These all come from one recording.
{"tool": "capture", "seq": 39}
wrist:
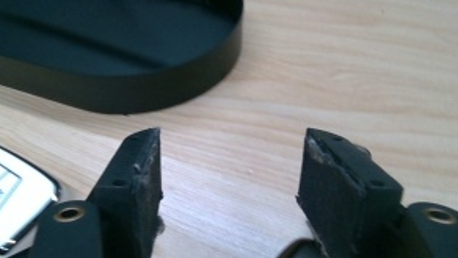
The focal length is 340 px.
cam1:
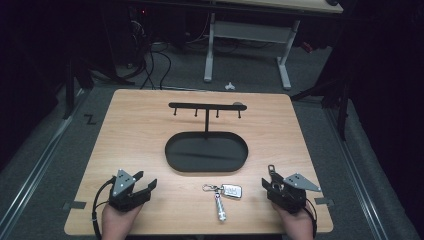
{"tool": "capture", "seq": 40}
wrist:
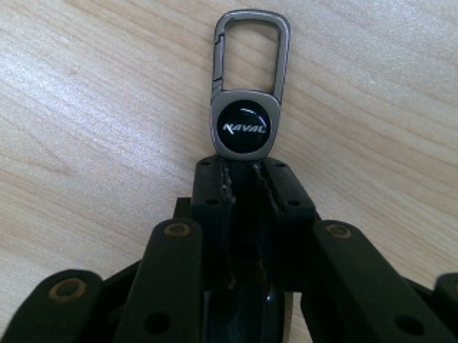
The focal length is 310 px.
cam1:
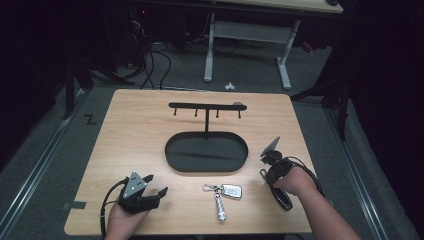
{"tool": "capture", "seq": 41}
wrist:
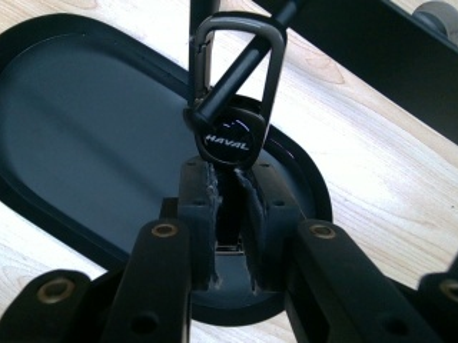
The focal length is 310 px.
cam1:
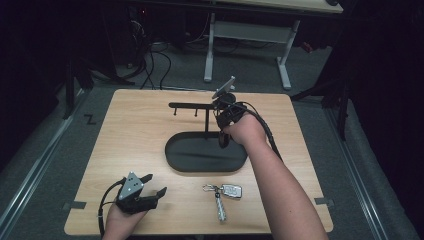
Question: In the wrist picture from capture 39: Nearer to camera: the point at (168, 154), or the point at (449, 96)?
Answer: the point at (168, 154)

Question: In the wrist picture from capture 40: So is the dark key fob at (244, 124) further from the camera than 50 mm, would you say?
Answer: yes

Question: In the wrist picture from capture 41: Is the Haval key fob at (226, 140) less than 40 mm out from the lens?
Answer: no

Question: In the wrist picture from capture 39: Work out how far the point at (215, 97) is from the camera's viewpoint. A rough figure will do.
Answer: 218 mm

